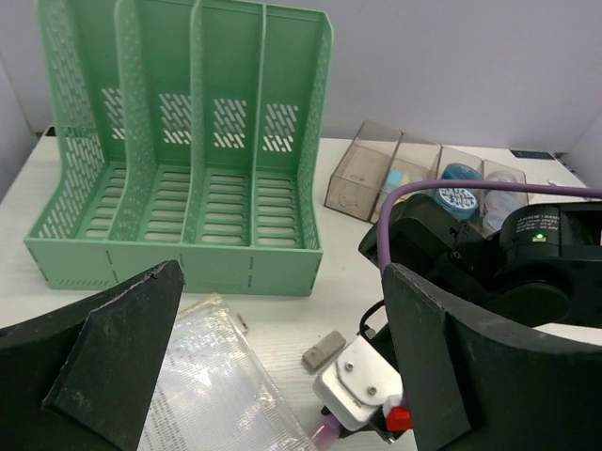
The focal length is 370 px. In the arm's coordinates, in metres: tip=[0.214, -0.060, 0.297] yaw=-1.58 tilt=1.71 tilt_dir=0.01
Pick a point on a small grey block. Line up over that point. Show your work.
Small grey block: at (323, 350)
Going straight down, the gripper lands: below the image
Offset right in the image: about 0.083 m
Offset up in the image: about 0.122 m
Image right, in the arm's axes = (cos(yaw), sin(yaw)) = (cos(-1.58), sin(-1.58)) = (-0.009, -1.000)
Image up, in the arm's axes = (-sin(yaw), cos(yaw)) = (1.000, -0.009)
Move = offset right * image right + offset up * image up = 0.083 * (-0.009, -1.000) + 0.122 * (1.000, -0.009) = (0.121, -0.084) m
Goal = tip + move = (0.214, -0.060) + (0.121, -0.084) = (0.335, -0.144) m
Distance to move = sqrt(0.121^2 + (-0.084)^2) = 0.147 m
Lined up before the move (within 0.02 m)? 0.147 >= 0.02, so no
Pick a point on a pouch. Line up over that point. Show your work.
Pouch: at (208, 395)
Going straight down, the gripper lands: below the image
Offset right in the image: about -0.040 m
Offset up in the image: about 0.066 m
Image right, in the arm's axes = (cos(yaw), sin(yaw)) = (cos(-1.58), sin(-1.58)) = (-0.009, -1.000)
Image up, in the arm's axes = (-sin(yaw), cos(yaw)) = (1.000, -0.009)
Move = offset right * image right + offset up * image up = -0.040 * (-0.009, -1.000) + 0.066 * (1.000, -0.009) = (0.066, 0.039) m
Goal = tip + move = (0.214, -0.060) + (0.066, 0.039) = (0.280, -0.021) m
Distance to move = sqrt(0.066^2 + 0.039^2) = 0.077 m
Lined up before the move (within 0.02 m)? 0.077 >= 0.02, so no
